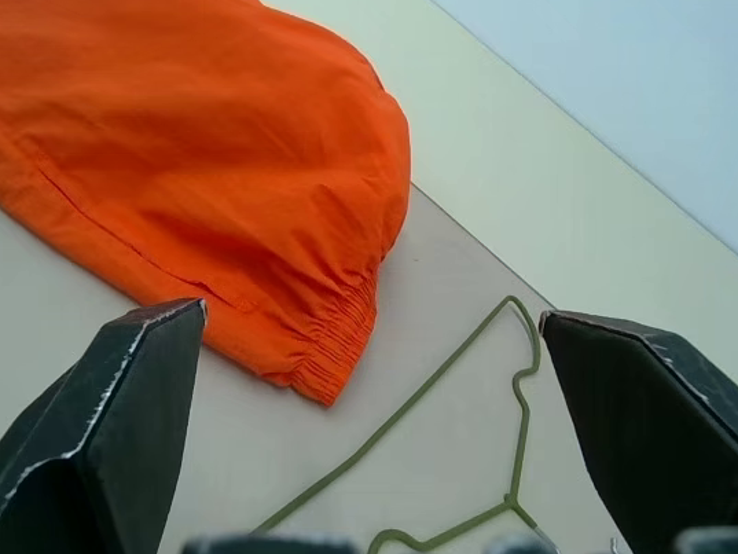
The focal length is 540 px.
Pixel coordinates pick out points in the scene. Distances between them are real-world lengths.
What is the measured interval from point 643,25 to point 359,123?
0.387 metres

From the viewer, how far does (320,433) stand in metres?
0.236

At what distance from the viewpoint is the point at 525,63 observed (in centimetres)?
56.1

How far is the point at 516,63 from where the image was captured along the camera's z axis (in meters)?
0.564

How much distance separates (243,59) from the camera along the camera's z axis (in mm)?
258

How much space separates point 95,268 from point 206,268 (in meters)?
0.047

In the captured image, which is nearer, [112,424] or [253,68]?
[112,424]

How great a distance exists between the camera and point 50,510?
0.054 metres

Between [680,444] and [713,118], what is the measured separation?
0.559m

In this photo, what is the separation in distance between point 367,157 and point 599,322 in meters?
0.181

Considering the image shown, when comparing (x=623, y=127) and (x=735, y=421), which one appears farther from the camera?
(x=623, y=127)

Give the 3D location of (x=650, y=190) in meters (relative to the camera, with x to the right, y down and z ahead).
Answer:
(0.284, -0.088, 0.564)

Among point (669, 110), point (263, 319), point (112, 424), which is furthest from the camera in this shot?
point (669, 110)

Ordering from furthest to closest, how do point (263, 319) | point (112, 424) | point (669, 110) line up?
1. point (669, 110)
2. point (263, 319)
3. point (112, 424)

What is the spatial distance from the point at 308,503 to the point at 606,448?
160 mm

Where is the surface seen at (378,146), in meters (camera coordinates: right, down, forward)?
(0.004, -0.061, 0.254)

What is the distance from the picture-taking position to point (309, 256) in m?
0.240

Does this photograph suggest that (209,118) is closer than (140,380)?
No

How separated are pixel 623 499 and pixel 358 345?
176mm

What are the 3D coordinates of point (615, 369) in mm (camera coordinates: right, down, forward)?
(35, 13, 79)

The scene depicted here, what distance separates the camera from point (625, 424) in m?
0.077

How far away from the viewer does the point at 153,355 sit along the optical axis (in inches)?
2.84

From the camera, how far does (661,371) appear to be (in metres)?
0.070
